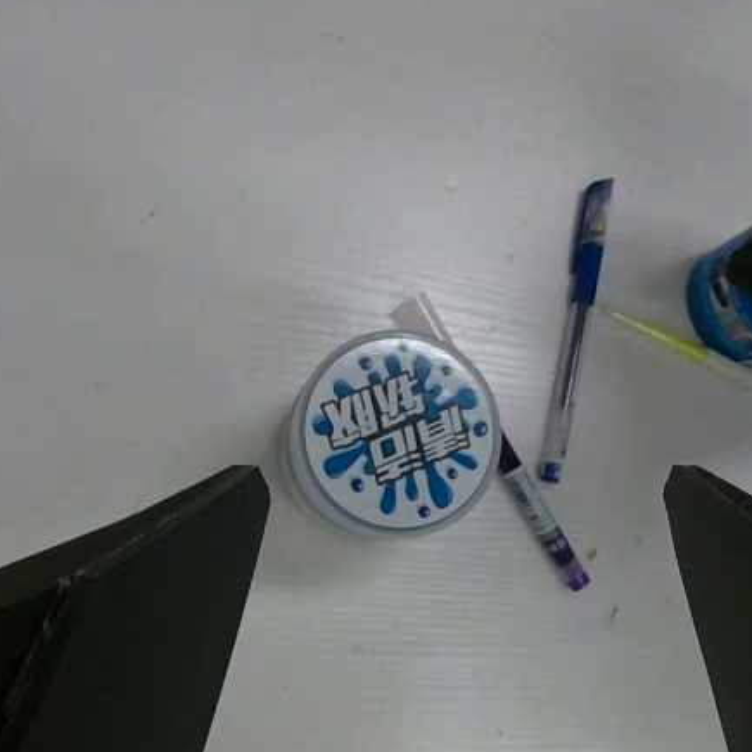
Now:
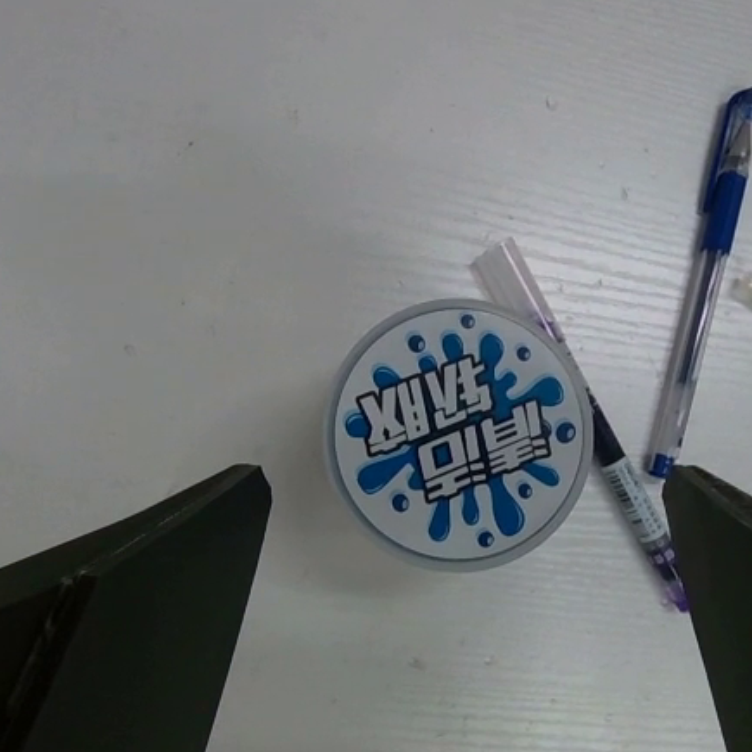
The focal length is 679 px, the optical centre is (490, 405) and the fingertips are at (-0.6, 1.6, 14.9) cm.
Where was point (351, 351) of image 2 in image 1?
[316, 369]
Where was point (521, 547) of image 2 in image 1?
[451, 517]
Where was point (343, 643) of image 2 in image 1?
[290, 633]
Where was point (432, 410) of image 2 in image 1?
[379, 413]
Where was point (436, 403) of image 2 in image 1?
[382, 408]
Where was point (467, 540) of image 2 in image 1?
[410, 512]
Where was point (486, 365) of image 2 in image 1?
[419, 379]
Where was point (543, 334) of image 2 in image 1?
[460, 356]
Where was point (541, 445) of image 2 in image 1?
[463, 438]
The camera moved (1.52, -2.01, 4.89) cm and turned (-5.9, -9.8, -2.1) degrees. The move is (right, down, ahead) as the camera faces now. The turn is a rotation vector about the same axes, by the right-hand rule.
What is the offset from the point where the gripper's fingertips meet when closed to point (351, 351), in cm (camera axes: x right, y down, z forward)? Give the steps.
In image 1: (316, 369)
Lens distortion: small
Corrected for the turn = (316, 369) rotated by (5.9, 9.8, 2.1) degrees = (437, 296)
Shift in x = 437 - 351 = 86 px
Pixels from centre = 437 - 490 = -53 px
Depth = (focal length * move right - pixels from centre * move ahead) / shift = (679 * 1.52 - (-53) * 4.89) / 86 = (1032.08 - (-259.17)) / 86 = 1291.25 / 86 = 15.0 cm
Right of the camera = (x - centre x) * depth / focal length = (351 - 490) * 15.0 / 679 = -3.1 cm
Down from the camera = (y - centre y) * depth / focal length = (351 - 405) * 15.0 / 679 = -1.2 cm
From the fingertips = (right, down, depth) - fingertips = (-3.1, -1.2, 15.0) - (-0.6, 1.6, 14.9) = (-2.5, -2.8, 0.1) cm
Between the fingers? no
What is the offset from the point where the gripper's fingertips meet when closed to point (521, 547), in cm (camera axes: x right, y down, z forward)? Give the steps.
In image 1: (451, 517)
Lens distortion: small
Corrected for the turn = (451, 517) rotated by (5.9, 9.8, 2.1) degrees = (565, 447)
Shift in y = 447 - 547 = -100 px
Pixels from centre = 447 - 405 = 42 px
Depth = (focal length * move down - pixels from centre * move ahead) / shift = (679 * (-2.01) - 42 * 4.89) / (-100) = (-1364.79 - 205.38) / (-100) = -1570.17 / (-100) = 15.7 cm
Right of the camera = (x - centre x) * depth / focal length = (521 - 490) * 15.7 / 679 = 0.7 cm
Down from the camera = (y - centre y) * depth / focal length = (547 - 405) * 15.7 / 679 = 3.3 cm
From the fingertips = (right, down, depth) - fingertips = (0.7, 3.3, 15.7) - (-0.6, 1.6, 14.9) = (1.3, 1.7, 0.8) cm
Between the fingers? maybe
